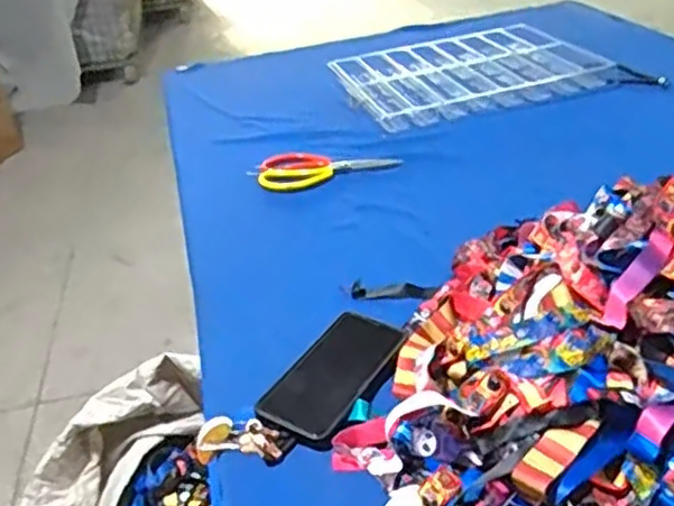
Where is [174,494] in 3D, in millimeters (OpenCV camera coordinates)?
(-247, 366, 1107)

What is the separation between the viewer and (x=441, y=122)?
4.073ft

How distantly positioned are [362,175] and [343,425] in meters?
0.54

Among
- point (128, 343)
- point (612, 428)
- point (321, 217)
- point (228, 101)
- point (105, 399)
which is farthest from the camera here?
point (128, 343)

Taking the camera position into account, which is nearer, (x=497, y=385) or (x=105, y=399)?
(x=497, y=385)

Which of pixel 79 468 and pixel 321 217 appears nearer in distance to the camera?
pixel 321 217

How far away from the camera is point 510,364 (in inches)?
23.72

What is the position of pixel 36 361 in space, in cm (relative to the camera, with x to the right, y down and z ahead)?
(-83.4, 30.2, 201.2)

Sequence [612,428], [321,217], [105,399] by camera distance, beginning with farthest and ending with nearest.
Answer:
[105,399] → [321,217] → [612,428]

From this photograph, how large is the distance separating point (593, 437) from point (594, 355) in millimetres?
73

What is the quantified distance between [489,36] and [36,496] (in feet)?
4.07

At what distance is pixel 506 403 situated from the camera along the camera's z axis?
1.893 feet

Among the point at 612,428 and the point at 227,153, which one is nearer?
the point at 612,428

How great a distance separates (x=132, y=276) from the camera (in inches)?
86.37

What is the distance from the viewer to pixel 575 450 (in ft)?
1.71

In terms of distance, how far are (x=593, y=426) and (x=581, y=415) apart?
12 millimetres

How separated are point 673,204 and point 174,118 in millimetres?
996

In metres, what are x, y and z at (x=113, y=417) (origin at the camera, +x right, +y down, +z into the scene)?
(-0.356, 0.263, 1.161)

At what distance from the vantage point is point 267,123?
51.59 inches

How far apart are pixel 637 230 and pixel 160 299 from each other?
163.6cm

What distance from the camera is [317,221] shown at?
1014 millimetres

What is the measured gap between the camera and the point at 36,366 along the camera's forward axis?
199.8 cm

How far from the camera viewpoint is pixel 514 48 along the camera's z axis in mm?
1496
